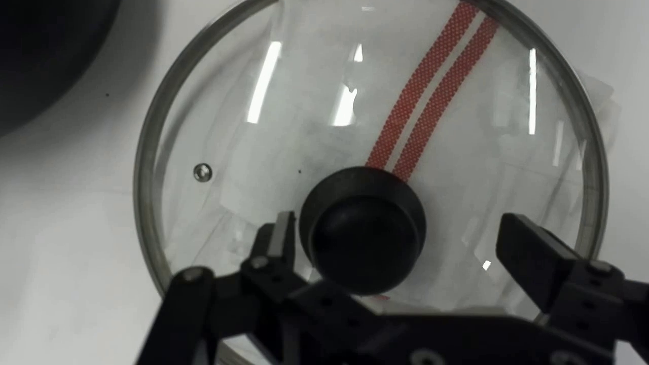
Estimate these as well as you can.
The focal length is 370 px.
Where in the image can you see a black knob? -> (362,238)
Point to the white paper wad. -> White paper wad not found
